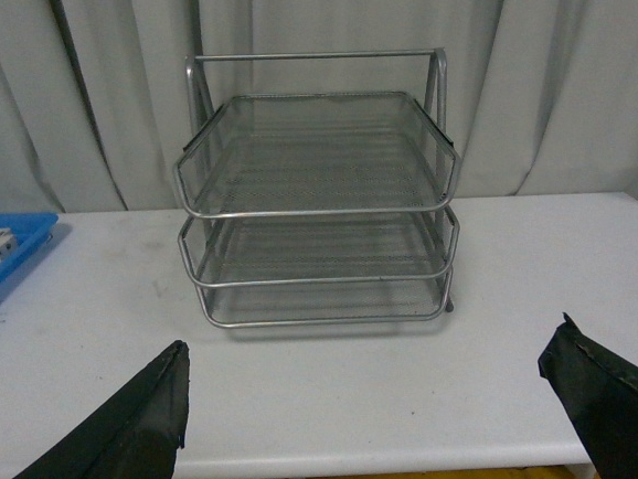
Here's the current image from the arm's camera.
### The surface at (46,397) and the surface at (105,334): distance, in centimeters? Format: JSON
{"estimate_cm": 9}

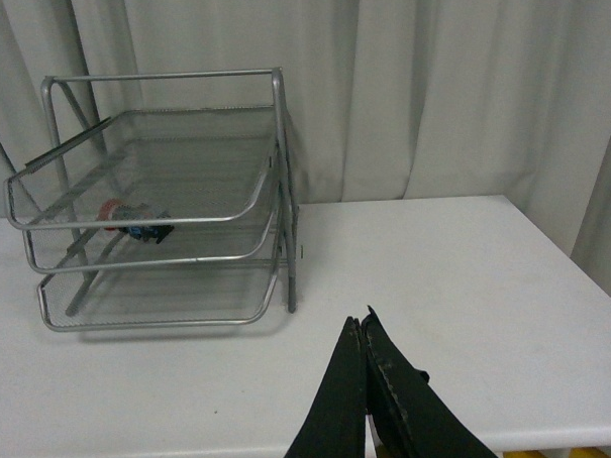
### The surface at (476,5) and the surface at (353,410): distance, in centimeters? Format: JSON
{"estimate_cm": 66}

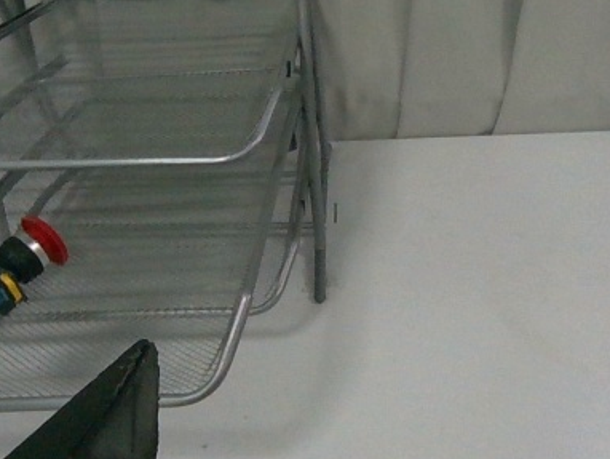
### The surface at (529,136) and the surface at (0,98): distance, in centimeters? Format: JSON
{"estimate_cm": 58}

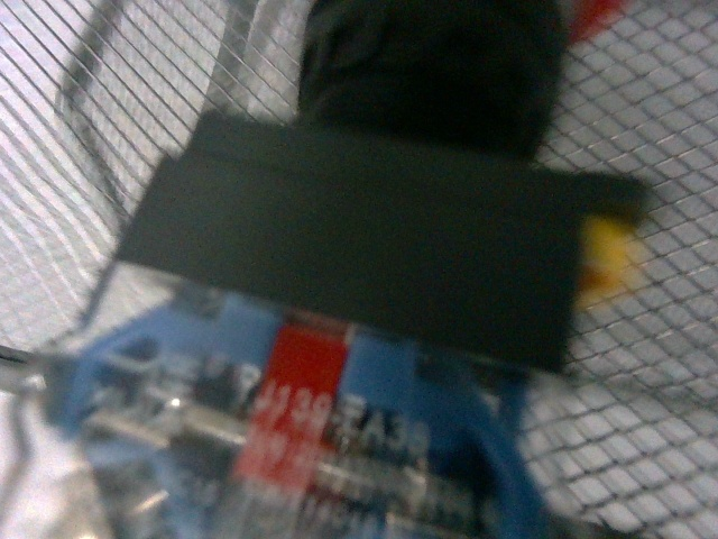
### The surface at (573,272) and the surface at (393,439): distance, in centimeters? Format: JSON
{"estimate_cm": 3}

